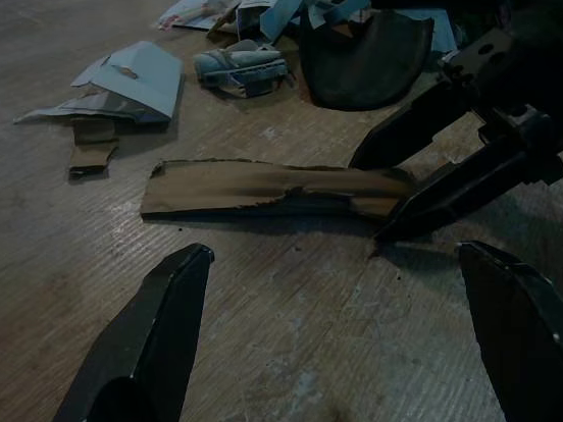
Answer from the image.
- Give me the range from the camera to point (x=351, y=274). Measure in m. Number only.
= 0.182
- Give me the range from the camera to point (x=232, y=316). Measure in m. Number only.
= 0.167
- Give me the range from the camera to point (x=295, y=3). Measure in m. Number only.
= 0.393
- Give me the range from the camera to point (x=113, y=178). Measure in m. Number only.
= 0.226
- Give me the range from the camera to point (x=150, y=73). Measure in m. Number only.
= 0.284
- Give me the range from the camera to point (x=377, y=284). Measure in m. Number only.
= 0.179
